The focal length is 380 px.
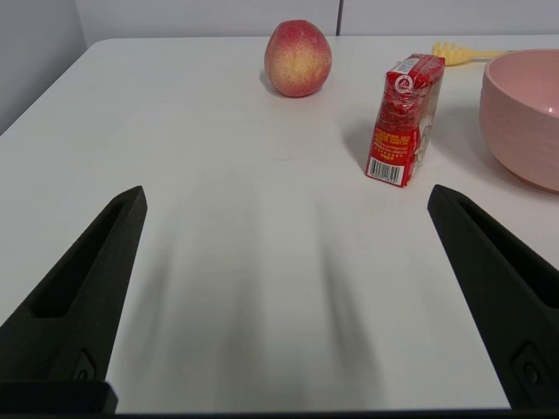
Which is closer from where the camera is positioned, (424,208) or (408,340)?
(408,340)

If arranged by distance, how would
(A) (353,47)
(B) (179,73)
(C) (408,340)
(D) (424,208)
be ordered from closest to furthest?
(C) (408,340) < (D) (424,208) < (B) (179,73) < (A) (353,47)

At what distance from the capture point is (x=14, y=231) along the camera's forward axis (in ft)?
0.828

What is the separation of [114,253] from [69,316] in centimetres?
2.2

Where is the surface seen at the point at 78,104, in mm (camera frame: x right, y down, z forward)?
(-219, -114, 399)

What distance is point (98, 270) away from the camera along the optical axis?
8.1cm

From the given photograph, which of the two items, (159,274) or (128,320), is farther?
(159,274)

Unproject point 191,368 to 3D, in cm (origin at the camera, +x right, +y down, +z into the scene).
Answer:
(-4.4, 7.9, 18.4)

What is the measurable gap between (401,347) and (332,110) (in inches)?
10.45

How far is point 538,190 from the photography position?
29.9cm

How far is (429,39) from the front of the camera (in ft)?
1.892

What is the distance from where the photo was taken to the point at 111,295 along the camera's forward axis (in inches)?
3.44

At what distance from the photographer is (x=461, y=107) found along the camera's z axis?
407mm

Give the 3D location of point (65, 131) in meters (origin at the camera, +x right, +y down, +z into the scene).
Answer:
(-0.208, -0.076, 0.356)

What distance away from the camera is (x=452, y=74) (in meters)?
0.476

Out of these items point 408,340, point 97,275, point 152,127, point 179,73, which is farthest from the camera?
point 179,73

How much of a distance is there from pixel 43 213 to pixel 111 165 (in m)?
0.069

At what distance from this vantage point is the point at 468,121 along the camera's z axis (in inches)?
15.04

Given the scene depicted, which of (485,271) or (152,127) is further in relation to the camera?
(152,127)

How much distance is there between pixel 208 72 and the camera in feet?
1.539

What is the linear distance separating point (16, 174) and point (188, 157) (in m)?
0.143

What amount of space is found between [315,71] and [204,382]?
31.8 centimetres
